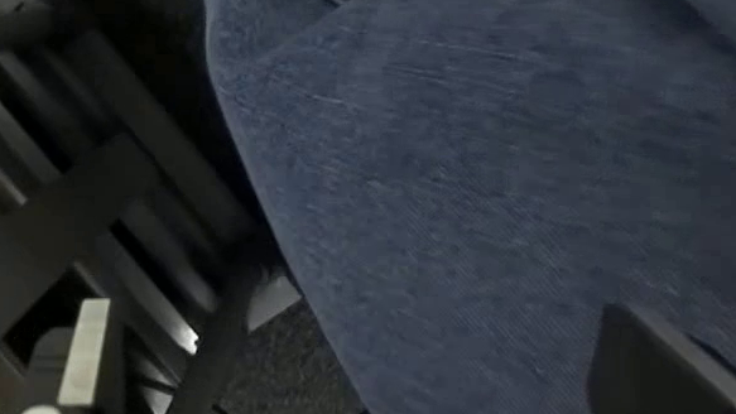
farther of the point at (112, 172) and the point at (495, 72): point at (112, 172)
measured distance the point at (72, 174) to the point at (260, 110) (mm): 724
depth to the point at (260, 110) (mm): 293
